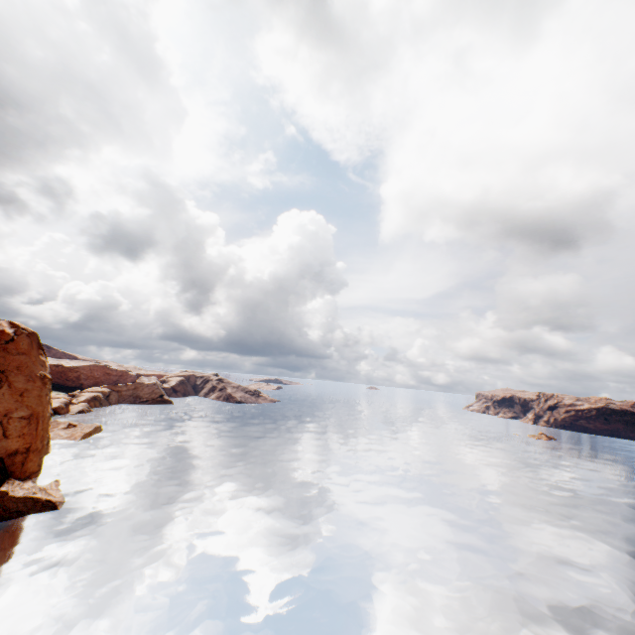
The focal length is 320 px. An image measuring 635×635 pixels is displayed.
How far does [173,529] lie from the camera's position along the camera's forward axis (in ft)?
102

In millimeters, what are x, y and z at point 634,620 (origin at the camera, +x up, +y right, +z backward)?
(-22942, 23994, -24031)

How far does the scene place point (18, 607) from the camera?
2033cm

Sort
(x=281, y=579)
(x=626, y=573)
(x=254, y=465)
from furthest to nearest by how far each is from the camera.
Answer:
(x=254, y=465), (x=626, y=573), (x=281, y=579)

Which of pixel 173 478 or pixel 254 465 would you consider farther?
pixel 254 465

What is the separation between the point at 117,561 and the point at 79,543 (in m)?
4.87

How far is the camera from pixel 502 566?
97.8 ft

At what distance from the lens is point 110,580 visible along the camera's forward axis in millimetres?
23406

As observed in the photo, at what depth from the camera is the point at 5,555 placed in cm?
2523

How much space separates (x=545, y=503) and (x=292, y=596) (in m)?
43.4

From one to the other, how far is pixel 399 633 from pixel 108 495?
34.0 metres

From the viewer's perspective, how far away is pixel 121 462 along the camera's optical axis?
4859cm

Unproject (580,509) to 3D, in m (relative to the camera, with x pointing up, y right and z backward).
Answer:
(-27.82, 38.17, -46.00)

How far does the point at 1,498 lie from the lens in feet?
99.7

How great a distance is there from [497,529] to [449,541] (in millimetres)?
8146

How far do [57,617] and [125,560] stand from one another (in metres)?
6.20

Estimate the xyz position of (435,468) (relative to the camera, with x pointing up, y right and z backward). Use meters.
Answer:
(-28.82, 22.39, -60.47)

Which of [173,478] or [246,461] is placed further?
[246,461]

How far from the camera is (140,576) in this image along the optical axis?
24078mm

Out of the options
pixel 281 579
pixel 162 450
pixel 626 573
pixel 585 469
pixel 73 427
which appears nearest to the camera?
pixel 281 579

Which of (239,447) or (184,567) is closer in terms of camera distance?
(184,567)

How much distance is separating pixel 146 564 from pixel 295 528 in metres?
14.1

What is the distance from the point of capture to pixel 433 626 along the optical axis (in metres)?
21.8
